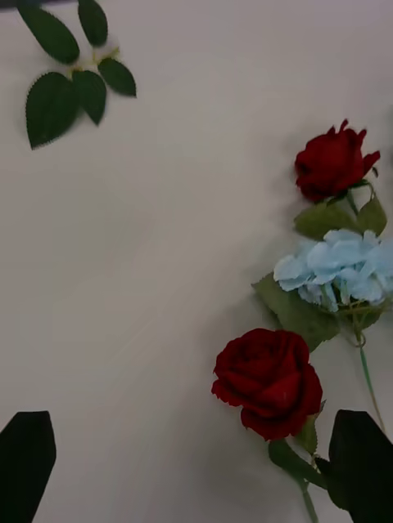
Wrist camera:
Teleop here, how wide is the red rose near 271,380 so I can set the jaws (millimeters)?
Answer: 82 mm
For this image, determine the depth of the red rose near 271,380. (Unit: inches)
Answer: 9.6 in or so.
